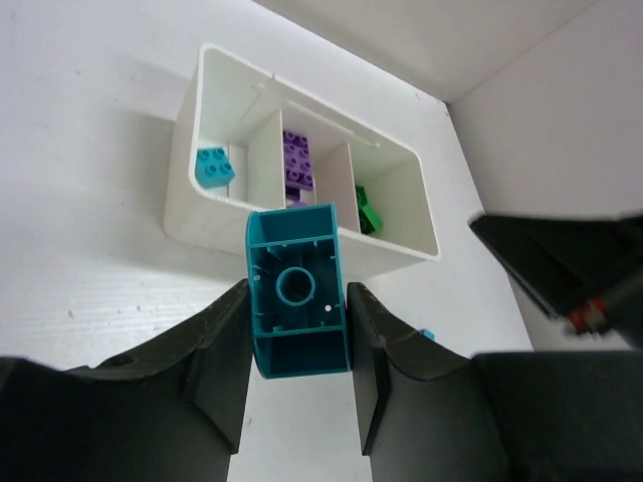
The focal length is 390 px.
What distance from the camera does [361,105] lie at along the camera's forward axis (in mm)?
605

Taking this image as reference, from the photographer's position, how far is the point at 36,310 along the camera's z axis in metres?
0.250

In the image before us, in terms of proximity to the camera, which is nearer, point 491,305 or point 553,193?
point 491,305

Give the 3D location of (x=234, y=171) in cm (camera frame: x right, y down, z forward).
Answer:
(-8.8, -7.5, 39.1)

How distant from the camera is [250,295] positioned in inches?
5.12

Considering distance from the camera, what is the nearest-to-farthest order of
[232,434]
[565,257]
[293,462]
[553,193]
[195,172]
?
1. [232,434]
2. [565,257]
3. [293,462]
4. [195,172]
5. [553,193]

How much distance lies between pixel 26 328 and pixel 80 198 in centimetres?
10.1

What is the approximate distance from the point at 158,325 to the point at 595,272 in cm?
29.3

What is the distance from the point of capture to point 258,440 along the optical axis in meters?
0.311

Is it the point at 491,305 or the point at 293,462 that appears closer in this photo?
the point at 293,462

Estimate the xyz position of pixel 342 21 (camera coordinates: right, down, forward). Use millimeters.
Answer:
(30, -359, 622)

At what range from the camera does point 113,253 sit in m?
0.293

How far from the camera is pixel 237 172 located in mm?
393

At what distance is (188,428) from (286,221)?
3.65 inches

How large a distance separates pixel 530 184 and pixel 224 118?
60.7cm

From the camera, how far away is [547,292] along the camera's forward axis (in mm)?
237

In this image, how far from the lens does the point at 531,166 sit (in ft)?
2.421

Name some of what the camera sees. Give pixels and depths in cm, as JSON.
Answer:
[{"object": "tray", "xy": [201, 216], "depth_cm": 28.3}]
